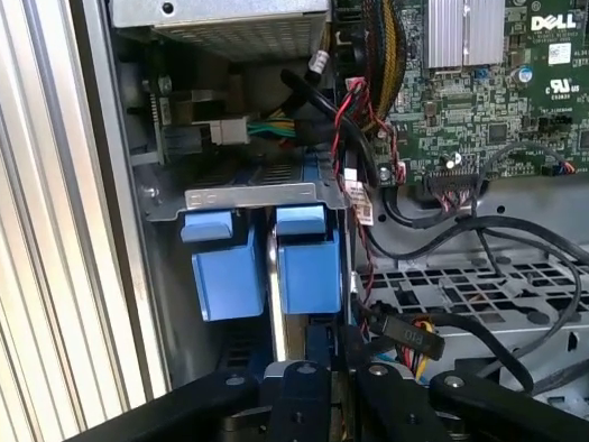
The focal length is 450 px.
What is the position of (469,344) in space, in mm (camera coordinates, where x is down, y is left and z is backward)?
(64, -91, -229)

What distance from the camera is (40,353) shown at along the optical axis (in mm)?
358

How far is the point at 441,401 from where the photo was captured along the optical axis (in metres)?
0.103

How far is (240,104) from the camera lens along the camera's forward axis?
0.892 feet

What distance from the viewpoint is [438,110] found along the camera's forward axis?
274 mm

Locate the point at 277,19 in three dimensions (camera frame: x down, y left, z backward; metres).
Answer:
(-0.060, 0.005, -0.130)

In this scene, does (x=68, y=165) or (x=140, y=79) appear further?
(x=68, y=165)

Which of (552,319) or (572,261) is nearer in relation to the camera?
(552,319)

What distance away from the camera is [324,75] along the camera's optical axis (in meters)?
0.272

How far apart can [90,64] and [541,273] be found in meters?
0.286

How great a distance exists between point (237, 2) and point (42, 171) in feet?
0.830

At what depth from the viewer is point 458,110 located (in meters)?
0.274

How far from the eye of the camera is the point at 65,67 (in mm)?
296

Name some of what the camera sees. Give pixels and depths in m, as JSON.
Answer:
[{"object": "disk", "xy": [276, 300], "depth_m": 0.170}]

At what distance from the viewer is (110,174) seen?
0.137 metres

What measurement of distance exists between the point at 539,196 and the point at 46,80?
0.345m

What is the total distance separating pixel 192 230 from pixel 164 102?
5.0cm
